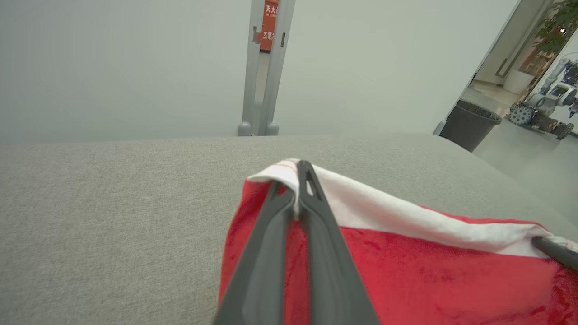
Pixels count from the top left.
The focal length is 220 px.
camera range to the point at <191, 21> - 0.473 m
the point at <270, 130> farther than the point at <143, 229> by - 0.517 m
the point at <143, 229> distance from the point at <198, 89> - 0.447 m
the point at <198, 89> or the point at <351, 114> in front - the point at <198, 89>
distance from the point at <270, 130> to the point at <191, 21> - 0.357 m
